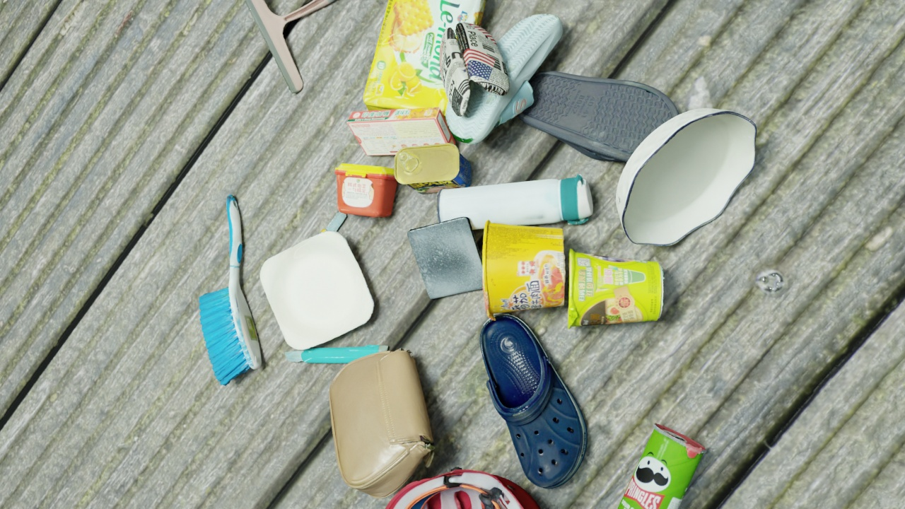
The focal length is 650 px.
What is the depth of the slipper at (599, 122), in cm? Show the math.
Opposite edges: (533, 95), (678, 113)
True size across the view ≈ 21.1 cm
Apparent size = √((678 - 533)² + (113 - 95)²) = 146 px
Distance from the camera = focal length · true size / apparent size = 650 · 21.1 / 146 = 93.9 cm
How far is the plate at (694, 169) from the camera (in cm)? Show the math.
Opposite edges: (728, 110), (636, 244)
True size across the view ≈ 21.0 cm
Apparent size = √((728 - 636)² + (244 - 110)²) = 163 px
Distance from the camera = focal length · true size / apparent size = 650 · 21.0 / 163 = 83.7 cm
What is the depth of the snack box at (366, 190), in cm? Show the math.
Opposite edges: (337, 189), (396, 189)
True size across the view ≈ 9.5 cm
Apparent size = 396 - 337 = 59 px
Distance from the camera = focal length · true size / apparent size = 650 · 9.5 / 59 = 104.7 cm
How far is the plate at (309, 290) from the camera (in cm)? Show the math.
Opposite edges: (296, 244), (338, 337)
True size across the view ≈ 16.4 cm
Apparent size = √((338 - 296)² + (337 - 244)²) = 102 px
Distance from the camera = focal length · true size / apparent size = 650 · 16.4 / 102 = 104.5 cm
